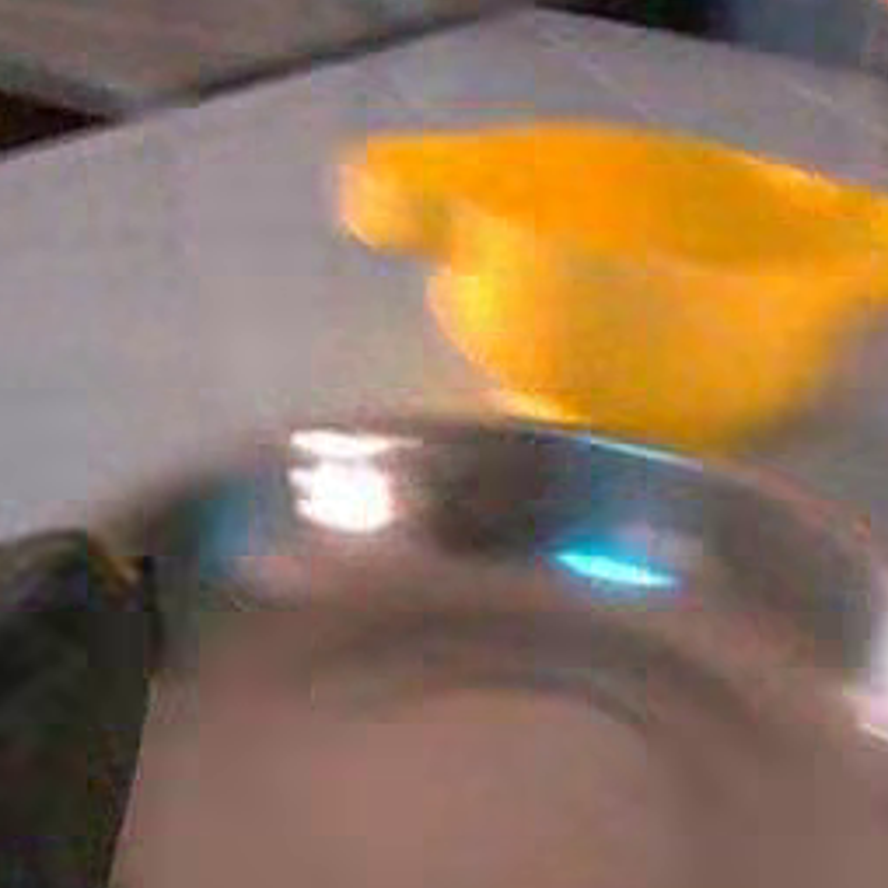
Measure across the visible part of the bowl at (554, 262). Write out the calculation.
Physical size ≈ 12.0 cm
Edges: (344, 215), (856, 331)
Apparent size = √((856 - 344)² + (331 - 215)²) = 525 px
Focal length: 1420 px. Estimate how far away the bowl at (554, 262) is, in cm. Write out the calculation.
Distance from the camera = focal length × physical size / apparent size = 1420 × 12.0 / 525 = 32.5 cm
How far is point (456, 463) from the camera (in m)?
0.276
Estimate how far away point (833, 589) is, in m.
0.261
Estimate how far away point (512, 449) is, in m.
0.277
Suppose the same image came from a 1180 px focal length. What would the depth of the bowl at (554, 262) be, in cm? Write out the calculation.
Distance from the camera = focal length × physical size / apparent size = 1180 × 12.0 / 525 = 27.0 cm
